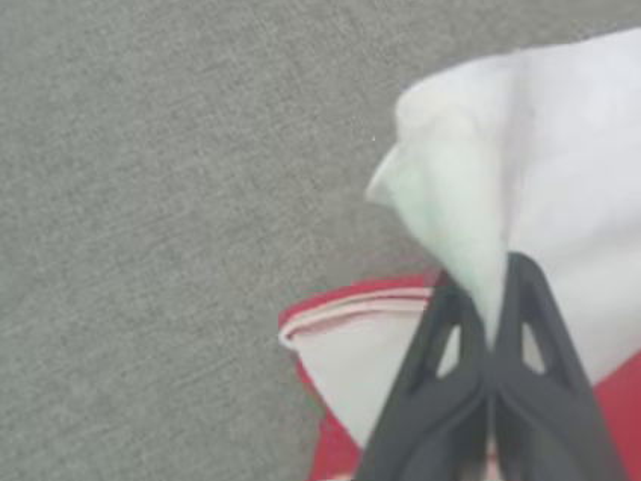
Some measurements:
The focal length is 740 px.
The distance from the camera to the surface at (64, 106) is 26.3 centimeters.
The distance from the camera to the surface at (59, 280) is 23.3 centimeters.
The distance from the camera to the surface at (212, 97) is 25.6 centimeters.
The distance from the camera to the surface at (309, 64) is 25.6 centimeters.
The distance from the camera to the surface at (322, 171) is 23.5 centimeters.
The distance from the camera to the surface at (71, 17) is 28.4 centimeters.
